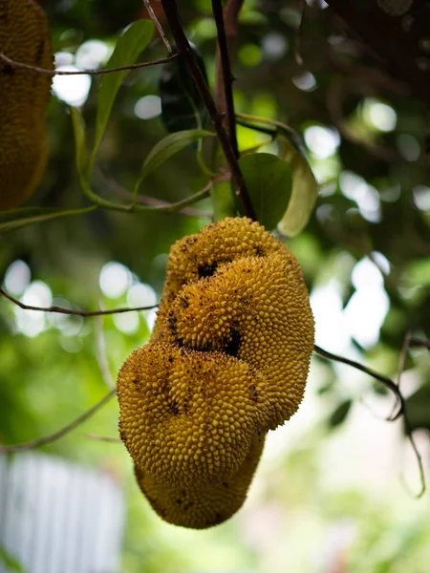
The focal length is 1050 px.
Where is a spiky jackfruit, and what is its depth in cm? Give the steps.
Location: (215, 368)
Opposite edges: (169, 519), (258, 224)
Size in pixels = √((258 − 169)² + (519 − 224)²) = 308 px
True size ≈ 28.1 cm
Depth = focal length × true size / size in pixels = 1050 × 28.1 / 308 = 95.8 cm
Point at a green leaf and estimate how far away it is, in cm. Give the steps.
Location: (115, 79)
Opposite edges: (90, 163), (141, 20)
Size in pixels = √((141 − 90)² + (163 − 20)²) = 152 px
True size ≈ 15.9 cm
Depth = focal length × true size / size in pixels = 1050 × 15.9 / 152 = 109.8 cm
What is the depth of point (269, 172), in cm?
108.3
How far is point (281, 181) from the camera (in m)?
1.087
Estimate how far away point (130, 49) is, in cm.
109.5
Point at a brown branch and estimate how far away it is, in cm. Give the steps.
Location: (390, 418)
Opposite edges: (315, 344), (424, 491)
Size in pixels = √((424 − 315)² + (491 − 344)²) = 183 px
True size ≈ 20.4 cm
Depth = focal length × true size / size in pixels = 1050 × 20.4 / 183 = 117.0 cm
